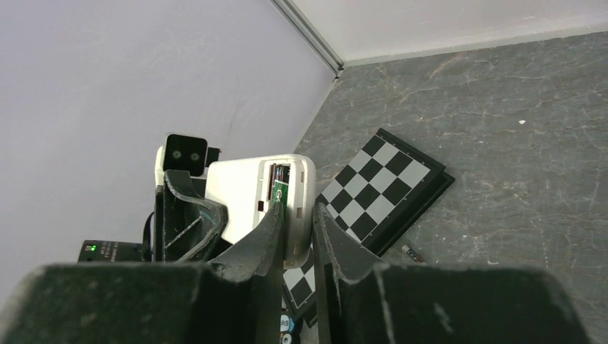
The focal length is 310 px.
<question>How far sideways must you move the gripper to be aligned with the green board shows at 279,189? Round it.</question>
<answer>Left 1 centimetre.</answer>
